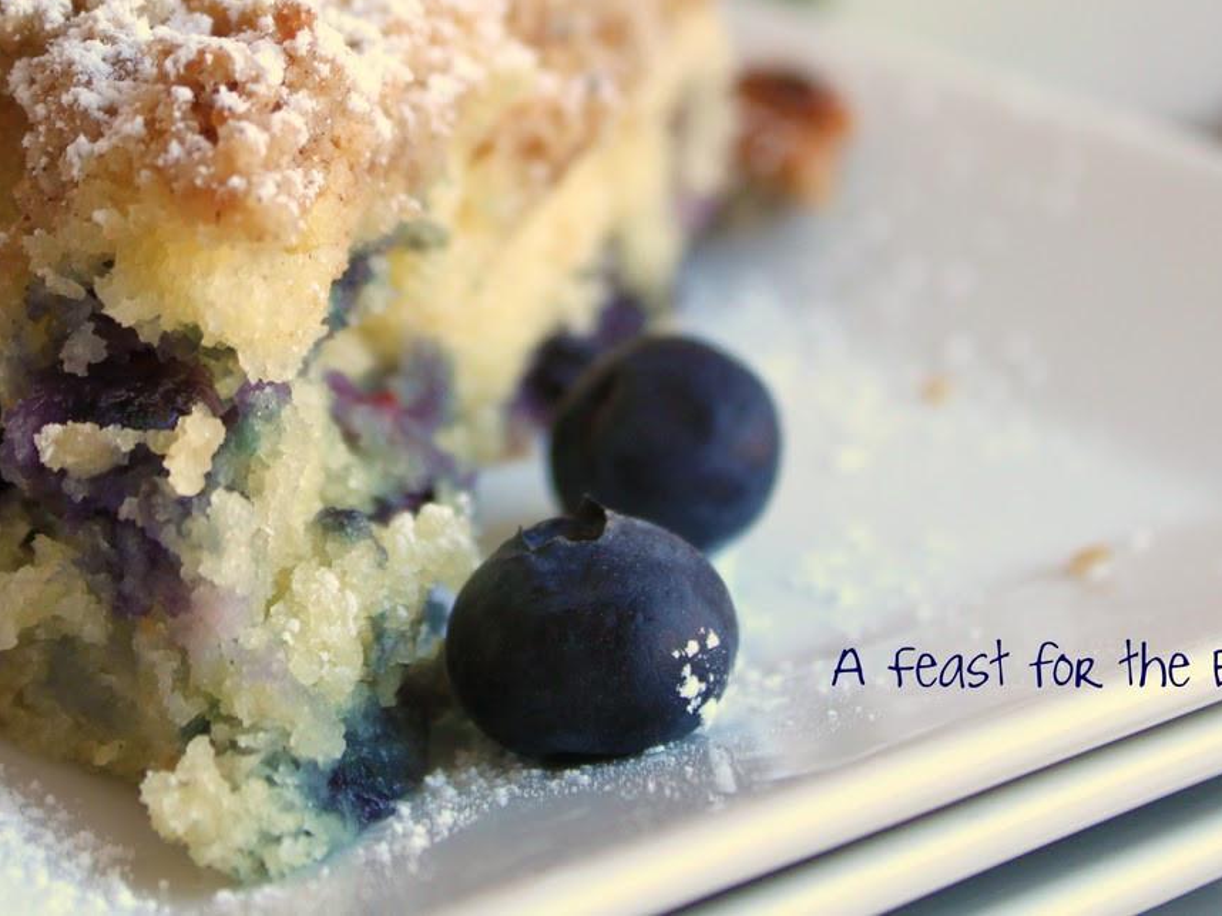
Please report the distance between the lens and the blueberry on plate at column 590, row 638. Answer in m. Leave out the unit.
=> 0.181
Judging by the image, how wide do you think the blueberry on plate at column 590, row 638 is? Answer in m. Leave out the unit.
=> 0.015
